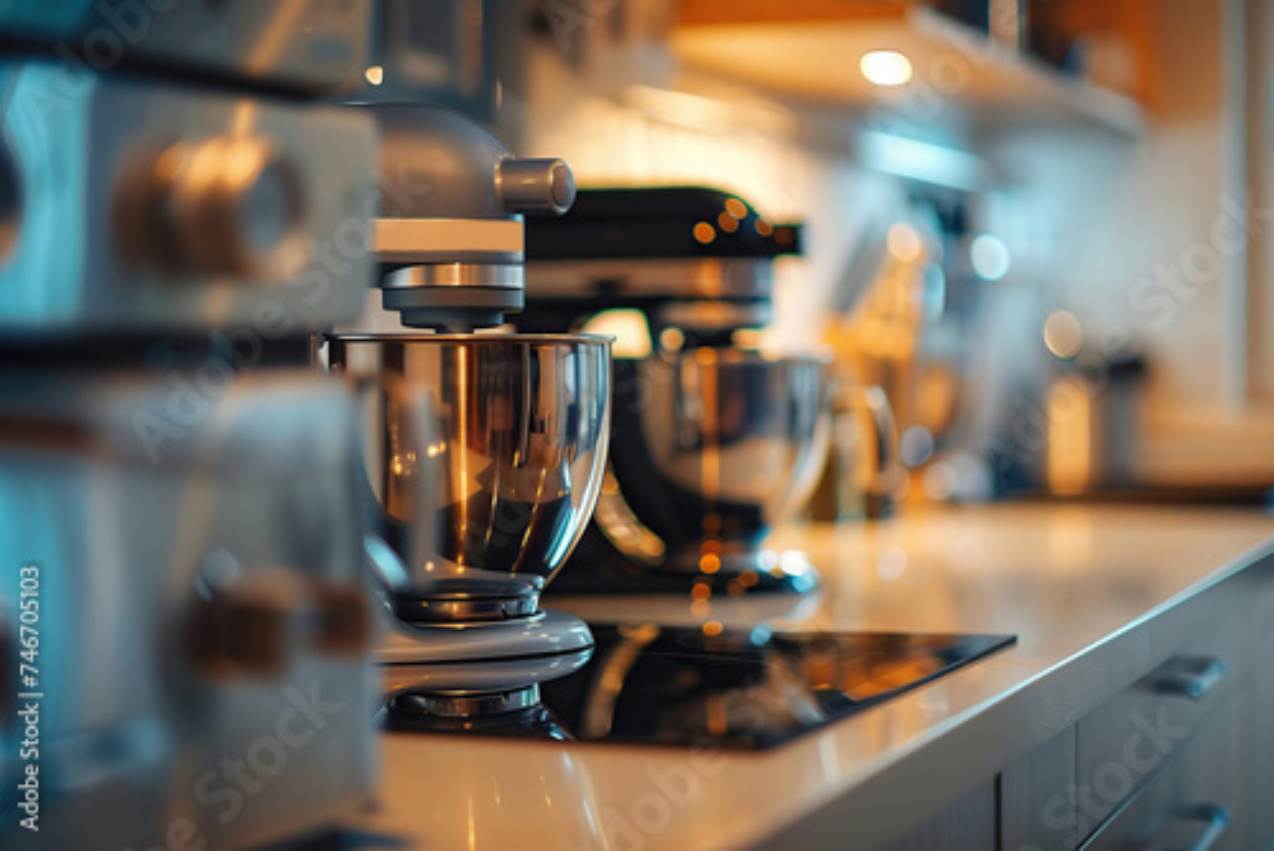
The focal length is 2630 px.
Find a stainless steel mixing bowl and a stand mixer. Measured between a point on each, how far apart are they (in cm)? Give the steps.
Stainless steel mixing bowl: at (482, 452), depth ≈ 150.2 cm
Stand mixer: at (467, 431), depth ≈ 150.0 cm
Difference across the image ≈ 1.4 cm
Depth difference = 150.2 - 150.0 = 0.2 cm
Distance = sqrt(difference across the image^2 + depth difference^2) = sqrt(1.4^2 + 0.2^2) = 1.4 cm
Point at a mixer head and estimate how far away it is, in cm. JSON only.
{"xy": [656, 261], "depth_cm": 196.4}
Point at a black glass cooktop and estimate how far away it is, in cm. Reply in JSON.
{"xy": [724, 686], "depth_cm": 148.3}
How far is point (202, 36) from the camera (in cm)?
104.2
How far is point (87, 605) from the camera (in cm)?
101.7
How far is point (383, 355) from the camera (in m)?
1.503
